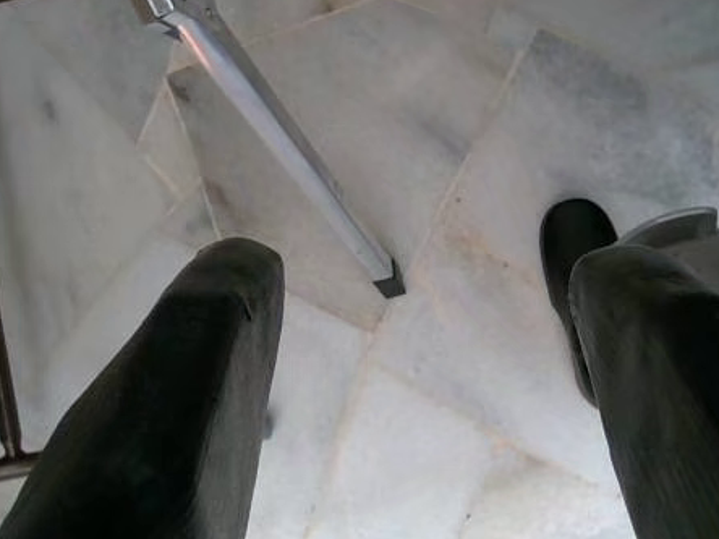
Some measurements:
| the spot at (575,452) range from camera | 61.0 centimetres |
| the floor @ (574,97) to the spot at (400,457) straight line | 37.7 centimetres |
